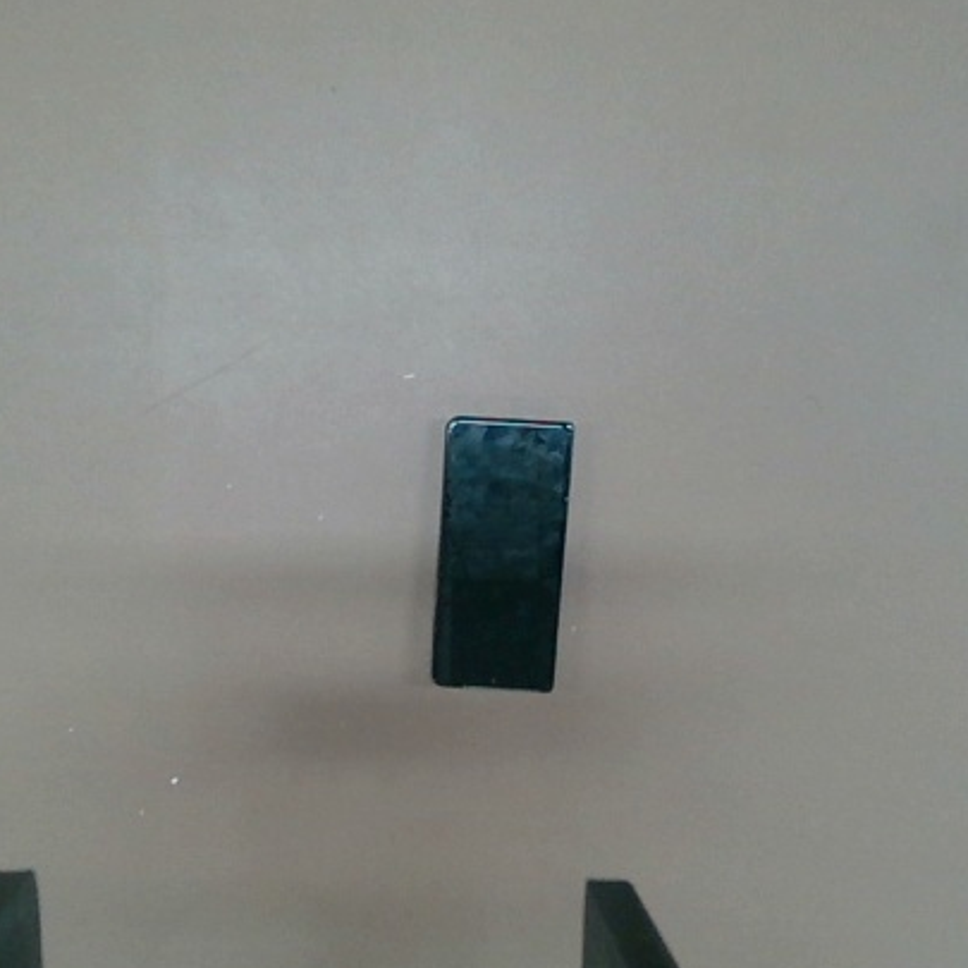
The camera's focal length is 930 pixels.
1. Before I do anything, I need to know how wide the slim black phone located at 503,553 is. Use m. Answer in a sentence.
The width of the slim black phone located at 503,553 is 0.073m.
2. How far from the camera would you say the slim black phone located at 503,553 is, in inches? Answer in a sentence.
The estimated depth of the slim black phone located at 503,553 from the camera is 21.0in.
